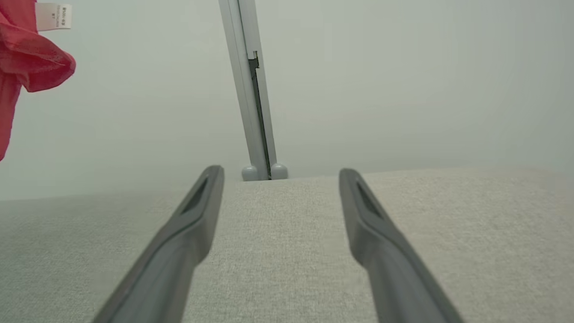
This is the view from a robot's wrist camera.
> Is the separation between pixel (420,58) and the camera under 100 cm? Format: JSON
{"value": true}
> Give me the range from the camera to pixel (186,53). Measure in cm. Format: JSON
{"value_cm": 59.3}
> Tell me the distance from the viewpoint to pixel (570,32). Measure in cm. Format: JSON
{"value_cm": 51.8}
